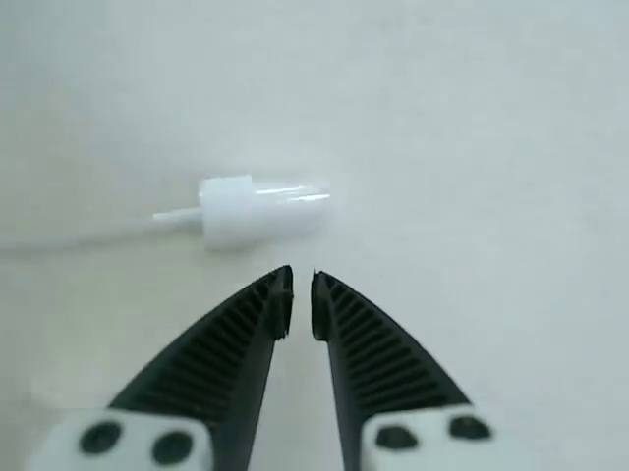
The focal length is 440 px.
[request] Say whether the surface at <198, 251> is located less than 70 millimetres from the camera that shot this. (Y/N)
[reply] N
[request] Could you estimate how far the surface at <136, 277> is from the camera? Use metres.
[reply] Approx. 0.171 metres
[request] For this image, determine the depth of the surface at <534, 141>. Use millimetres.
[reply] Approx. 194 millimetres
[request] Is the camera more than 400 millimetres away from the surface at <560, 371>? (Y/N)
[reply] N
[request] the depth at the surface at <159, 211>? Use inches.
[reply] Approx. 6.6 inches
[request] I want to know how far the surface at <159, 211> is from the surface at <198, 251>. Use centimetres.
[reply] Approx. 2.1 centimetres
